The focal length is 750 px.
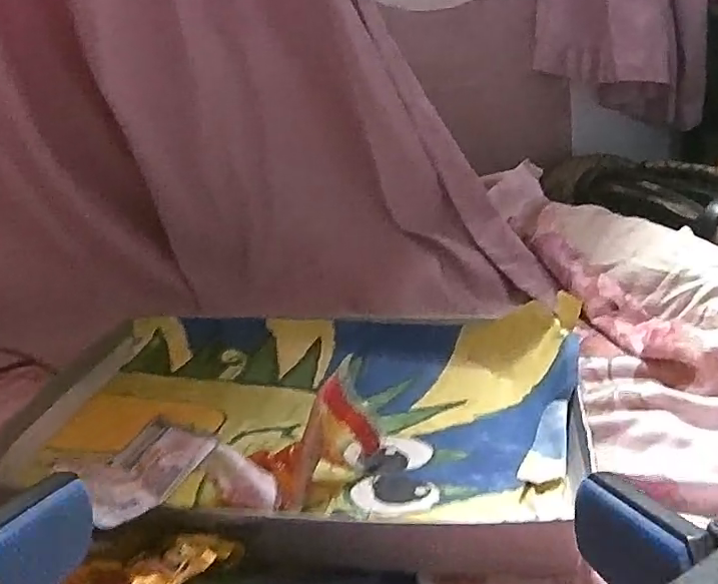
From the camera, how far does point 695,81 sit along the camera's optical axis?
0.900 meters

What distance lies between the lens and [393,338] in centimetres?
57.6

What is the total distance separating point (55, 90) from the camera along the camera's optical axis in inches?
25.20

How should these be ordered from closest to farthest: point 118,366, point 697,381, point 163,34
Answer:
point 697,381 → point 118,366 → point 163,34

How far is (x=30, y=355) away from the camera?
615 mm

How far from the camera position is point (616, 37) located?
0.823 meters

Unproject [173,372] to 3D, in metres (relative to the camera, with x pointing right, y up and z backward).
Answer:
(-0.147, -0.064, -0.582)

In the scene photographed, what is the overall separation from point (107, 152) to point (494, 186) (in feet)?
1.246

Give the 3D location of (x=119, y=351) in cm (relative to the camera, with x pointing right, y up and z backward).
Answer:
(-19.7, -4.9, -59.5)

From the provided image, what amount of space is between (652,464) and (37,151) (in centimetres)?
56.4

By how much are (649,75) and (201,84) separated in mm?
519

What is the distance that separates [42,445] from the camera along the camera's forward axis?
0.479 m

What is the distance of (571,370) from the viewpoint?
46.5 cm

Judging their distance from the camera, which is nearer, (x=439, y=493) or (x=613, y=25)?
(x=439, y=493)

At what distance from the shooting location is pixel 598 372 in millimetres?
526

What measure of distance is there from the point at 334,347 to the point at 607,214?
306 millimetres

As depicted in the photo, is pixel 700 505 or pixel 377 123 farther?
pixel 377 123

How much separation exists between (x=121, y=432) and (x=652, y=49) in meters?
0.722

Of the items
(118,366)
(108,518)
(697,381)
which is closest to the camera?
(108,518)

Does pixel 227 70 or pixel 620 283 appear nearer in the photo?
pixel 620 283

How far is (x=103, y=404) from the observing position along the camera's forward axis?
1.767 feet

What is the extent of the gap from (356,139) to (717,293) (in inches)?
14.35

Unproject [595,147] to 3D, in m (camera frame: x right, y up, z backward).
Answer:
(0.321, 0.195, -0.969)
